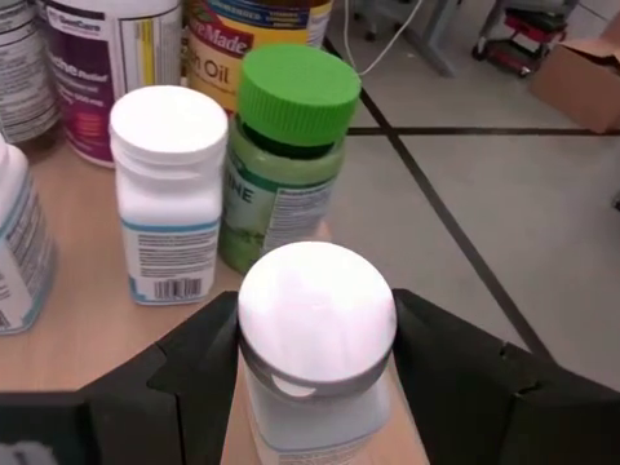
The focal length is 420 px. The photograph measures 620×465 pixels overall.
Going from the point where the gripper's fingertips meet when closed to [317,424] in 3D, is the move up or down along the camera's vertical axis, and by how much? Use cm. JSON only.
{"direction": "down", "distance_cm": 2.9}

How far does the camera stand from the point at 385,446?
0.546 feet

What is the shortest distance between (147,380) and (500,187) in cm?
222.9

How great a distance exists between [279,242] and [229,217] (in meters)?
0.024

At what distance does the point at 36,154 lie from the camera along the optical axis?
212mm

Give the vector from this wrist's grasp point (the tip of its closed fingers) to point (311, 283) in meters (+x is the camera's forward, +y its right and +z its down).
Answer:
(-0.009, 0.000, -0.007)

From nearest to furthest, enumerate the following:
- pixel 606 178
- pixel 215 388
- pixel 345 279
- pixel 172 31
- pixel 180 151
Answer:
pixel 215 388
pixel 345 279
pixel 180 151
pixel 172 31
pixel 606 178

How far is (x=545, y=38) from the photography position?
299.3 centimetres

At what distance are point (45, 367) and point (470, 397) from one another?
0.153 metres

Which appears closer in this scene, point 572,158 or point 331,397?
point 331,397

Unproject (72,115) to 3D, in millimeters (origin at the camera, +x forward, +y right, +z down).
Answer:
(198, -119, -59)

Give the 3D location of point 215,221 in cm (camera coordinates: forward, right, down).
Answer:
(14.7, -3.4, -0.4)

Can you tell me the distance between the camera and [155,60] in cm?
18.8

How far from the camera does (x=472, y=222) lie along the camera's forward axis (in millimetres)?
1848

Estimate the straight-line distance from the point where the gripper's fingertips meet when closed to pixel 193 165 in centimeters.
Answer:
6.0

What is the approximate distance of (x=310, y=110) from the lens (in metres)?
0.140

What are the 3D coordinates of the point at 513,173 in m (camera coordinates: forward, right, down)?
(2.180, 1.007, -0.293)

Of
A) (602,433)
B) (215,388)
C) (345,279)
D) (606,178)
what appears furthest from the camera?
(606,178)

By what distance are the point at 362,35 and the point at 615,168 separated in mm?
1711

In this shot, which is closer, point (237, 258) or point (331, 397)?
point (331, 397)

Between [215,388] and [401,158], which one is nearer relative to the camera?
[215,388]

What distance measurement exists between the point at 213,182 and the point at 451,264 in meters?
1.623

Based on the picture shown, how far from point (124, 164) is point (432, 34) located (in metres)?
3.193

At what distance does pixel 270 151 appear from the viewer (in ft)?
0.501

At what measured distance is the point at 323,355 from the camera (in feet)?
0.294

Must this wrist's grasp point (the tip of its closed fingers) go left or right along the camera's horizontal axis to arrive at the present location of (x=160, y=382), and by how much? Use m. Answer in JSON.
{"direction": "left", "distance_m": 0.022}

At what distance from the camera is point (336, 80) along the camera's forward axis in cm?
15.0
